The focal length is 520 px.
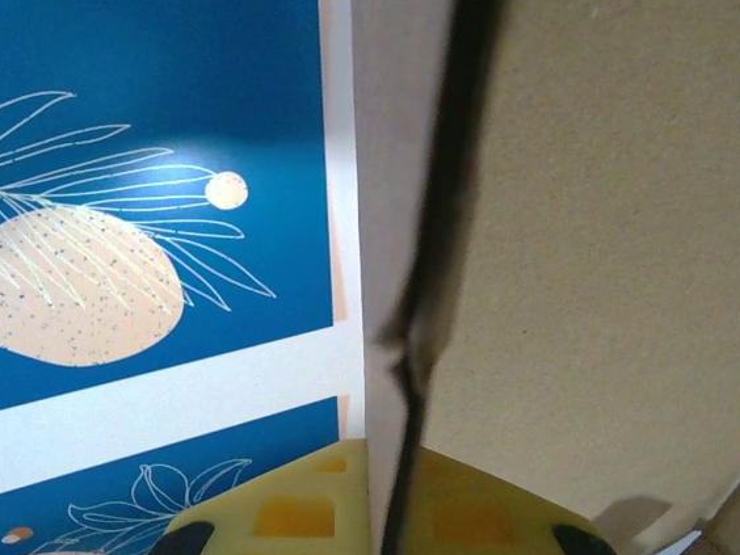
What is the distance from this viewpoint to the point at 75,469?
573 millimetres

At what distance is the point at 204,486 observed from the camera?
0.675m

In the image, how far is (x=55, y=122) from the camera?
364 mm

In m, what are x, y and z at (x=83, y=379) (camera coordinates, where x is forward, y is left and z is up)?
(0.503, 0.280, -0.100)

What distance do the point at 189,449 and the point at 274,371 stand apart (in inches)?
5.88

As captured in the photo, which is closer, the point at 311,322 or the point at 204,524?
the point at 204,524

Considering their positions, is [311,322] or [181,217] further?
[311,322]

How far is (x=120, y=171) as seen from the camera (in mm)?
399

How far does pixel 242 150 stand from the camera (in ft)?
1.391

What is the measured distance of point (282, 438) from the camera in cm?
67.6

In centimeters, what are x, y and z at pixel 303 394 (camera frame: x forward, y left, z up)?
(63.6, 8.1, -14.4)

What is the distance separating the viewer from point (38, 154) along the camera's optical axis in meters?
0.372

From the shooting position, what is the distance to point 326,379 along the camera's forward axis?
635mm

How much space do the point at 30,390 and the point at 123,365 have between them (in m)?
0.084

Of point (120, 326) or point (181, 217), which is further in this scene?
point (120, 326)

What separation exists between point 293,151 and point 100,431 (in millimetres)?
370

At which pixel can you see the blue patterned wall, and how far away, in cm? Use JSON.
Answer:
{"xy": [130, 101], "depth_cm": 37.3}

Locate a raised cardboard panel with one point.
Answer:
[616, 232]

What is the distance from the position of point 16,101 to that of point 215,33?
0.141 m
